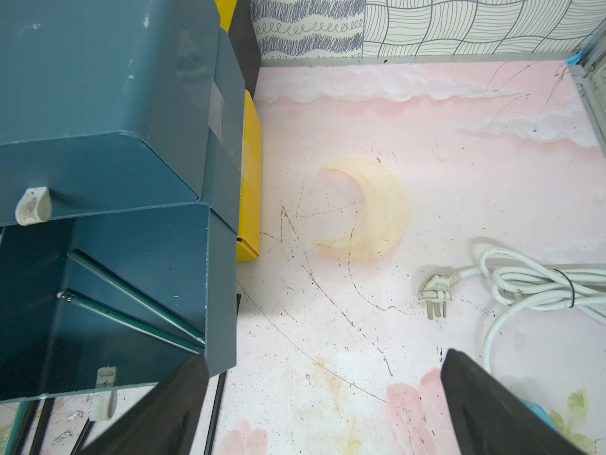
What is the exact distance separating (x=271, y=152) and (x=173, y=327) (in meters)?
0.260

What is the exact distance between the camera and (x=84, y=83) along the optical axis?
0.150m

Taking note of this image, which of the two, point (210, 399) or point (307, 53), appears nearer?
point (210, 399)

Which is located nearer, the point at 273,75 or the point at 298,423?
the point at 298,423

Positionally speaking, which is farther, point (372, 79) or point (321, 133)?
point (372, 79)

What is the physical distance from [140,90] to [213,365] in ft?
0.549

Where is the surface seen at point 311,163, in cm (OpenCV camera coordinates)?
(1.4, -9.1, 38.5)

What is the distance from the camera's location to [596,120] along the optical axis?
35.7cm

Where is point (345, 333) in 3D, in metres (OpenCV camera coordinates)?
(0.051, 0.114, 0.296)

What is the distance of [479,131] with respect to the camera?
1.191ft

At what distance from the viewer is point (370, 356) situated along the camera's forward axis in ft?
0.929

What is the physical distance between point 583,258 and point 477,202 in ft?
0.425

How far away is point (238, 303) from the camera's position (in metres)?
0.323

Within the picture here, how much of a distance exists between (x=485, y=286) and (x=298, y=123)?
1.123 feet

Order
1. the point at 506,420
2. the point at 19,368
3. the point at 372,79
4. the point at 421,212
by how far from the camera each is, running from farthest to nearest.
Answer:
the point at 372,79
the point at 421,212
the point at 19,368
the point at 506,420

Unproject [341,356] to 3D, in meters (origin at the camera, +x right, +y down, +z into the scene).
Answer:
(0.045, 0.135, 0.287)

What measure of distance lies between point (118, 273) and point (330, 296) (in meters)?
0.227

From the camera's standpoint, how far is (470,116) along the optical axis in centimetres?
37.6

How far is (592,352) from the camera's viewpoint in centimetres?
25.0

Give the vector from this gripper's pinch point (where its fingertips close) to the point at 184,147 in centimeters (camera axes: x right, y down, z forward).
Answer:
(-8.7, -9.9, 8.1)

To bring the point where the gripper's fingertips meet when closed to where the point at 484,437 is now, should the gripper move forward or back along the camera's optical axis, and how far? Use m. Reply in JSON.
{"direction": "back", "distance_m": 0.023}

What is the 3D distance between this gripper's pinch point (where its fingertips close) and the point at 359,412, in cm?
22.2

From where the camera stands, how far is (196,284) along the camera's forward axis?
25.7 cm

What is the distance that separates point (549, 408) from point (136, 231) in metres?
0.457

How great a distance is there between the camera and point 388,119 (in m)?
0.395

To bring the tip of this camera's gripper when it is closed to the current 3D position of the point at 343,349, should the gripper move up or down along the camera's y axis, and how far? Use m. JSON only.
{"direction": "down", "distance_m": 0.080}

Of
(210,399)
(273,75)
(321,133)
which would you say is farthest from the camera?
(273,75)
